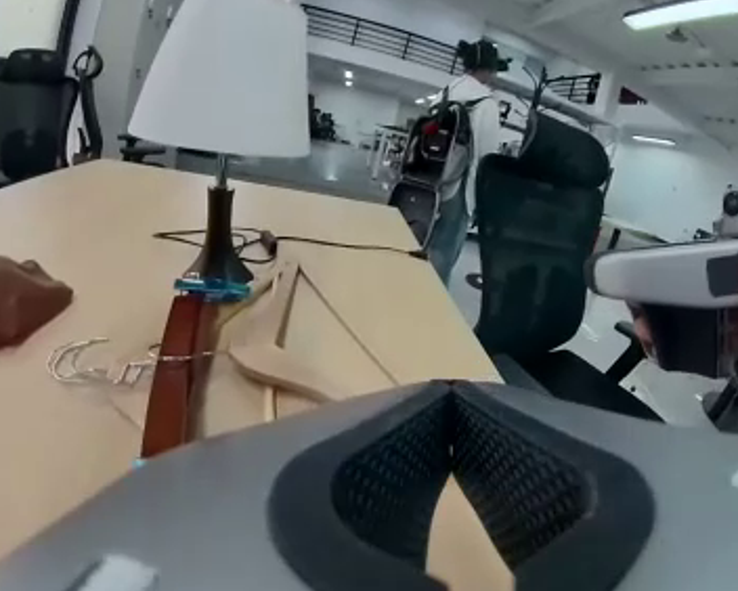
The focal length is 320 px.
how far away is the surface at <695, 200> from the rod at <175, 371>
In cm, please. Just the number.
643.2
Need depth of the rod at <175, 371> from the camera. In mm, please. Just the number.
265
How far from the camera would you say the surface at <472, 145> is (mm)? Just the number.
1408
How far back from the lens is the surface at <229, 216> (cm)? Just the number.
41.0
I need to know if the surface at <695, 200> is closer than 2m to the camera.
Nope.
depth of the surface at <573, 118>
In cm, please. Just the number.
280.2
